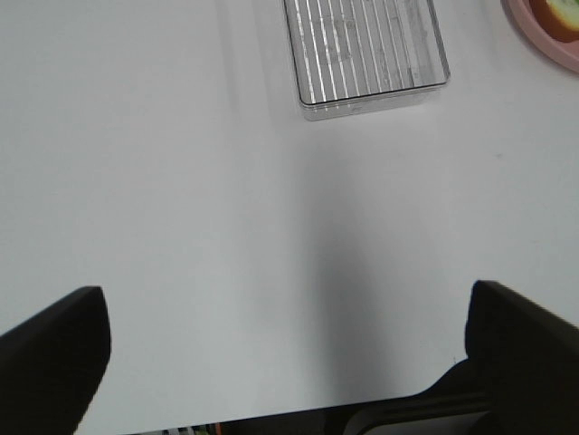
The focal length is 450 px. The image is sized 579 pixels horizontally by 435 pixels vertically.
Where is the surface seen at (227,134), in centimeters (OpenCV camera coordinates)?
(-5.8, -6.1, 43.4)

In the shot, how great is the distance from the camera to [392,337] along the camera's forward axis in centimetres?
39.2

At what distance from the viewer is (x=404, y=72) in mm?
437

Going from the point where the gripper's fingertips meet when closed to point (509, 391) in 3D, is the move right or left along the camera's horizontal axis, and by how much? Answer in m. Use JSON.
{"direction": "right", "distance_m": 0.051}

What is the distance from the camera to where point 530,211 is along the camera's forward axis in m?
0.41

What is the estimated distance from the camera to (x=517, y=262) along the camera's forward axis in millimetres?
402

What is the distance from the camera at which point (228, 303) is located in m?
0.40

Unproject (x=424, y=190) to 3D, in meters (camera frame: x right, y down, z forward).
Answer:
(0.128, -0.006, 0.418)

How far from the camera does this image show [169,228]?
419 millimetres

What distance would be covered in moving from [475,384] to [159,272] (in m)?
0.29

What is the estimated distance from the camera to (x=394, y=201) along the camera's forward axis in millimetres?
417

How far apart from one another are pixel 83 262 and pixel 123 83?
178mm

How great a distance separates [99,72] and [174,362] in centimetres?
28.9

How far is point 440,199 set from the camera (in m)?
0.41

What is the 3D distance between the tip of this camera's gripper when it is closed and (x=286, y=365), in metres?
0.29

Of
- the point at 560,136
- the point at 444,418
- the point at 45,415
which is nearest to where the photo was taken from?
the point at 45,415

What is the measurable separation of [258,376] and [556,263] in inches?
11.10

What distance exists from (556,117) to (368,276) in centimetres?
23.5

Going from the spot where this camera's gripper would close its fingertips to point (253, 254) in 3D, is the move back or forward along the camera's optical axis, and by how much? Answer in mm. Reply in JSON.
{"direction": "forward", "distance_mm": 291}

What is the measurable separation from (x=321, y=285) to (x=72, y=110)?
29.7cm

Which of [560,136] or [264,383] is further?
[560,136]

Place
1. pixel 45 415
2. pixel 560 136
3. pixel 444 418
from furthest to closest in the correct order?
pixel 560 136
pixel 444 418
pixel 45 415

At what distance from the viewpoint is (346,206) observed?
0.42 meters

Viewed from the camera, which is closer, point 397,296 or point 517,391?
point 517,391

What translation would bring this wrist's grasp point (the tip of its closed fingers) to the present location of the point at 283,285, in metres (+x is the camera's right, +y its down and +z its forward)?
(-0.003, 0.047, 0.284)

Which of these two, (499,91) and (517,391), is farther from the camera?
(499,91)

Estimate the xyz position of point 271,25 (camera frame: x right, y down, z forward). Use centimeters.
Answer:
(-1.6, -17.3, 45.3)
